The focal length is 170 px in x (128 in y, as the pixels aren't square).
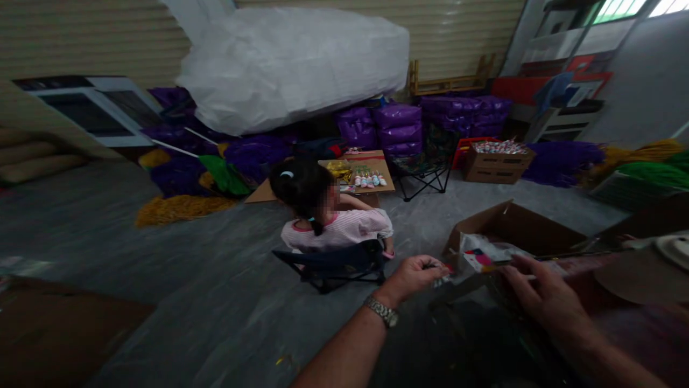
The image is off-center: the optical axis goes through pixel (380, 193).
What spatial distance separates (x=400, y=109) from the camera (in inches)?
54.89

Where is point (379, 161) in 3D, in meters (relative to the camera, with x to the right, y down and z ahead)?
(-0.008, -0.272, 1.094)

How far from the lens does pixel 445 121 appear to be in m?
1.693

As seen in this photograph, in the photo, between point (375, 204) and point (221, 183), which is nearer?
point (375, 204)

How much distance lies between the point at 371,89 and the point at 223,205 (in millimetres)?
1860

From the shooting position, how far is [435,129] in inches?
49.74

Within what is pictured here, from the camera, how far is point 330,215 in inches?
20.11

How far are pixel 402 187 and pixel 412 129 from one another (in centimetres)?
62.3

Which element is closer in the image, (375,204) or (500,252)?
(500,252)

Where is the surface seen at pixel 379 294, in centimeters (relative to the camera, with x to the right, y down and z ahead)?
(-0.2, 20.8, 27.0)

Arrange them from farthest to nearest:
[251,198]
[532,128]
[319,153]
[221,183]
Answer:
[532,128] > [221,183] > [319,153] > [251,198]

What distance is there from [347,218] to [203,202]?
1.643 m

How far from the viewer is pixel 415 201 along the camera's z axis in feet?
4.701

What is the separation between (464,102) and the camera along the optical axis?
1.592 metres

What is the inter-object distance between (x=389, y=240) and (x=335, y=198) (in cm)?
49.2

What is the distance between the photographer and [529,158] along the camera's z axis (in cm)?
136.1

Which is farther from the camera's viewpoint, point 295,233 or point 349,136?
point 349,136

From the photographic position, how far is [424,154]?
1.440m

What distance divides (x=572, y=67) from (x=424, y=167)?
1491mm

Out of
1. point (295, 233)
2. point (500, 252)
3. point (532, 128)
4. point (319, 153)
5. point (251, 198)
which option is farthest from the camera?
point (532, 128)

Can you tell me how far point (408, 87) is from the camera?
2.382 metres

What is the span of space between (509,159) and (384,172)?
3.614 ft

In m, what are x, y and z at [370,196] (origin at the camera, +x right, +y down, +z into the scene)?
(-0.049, 0.016, 0.870)
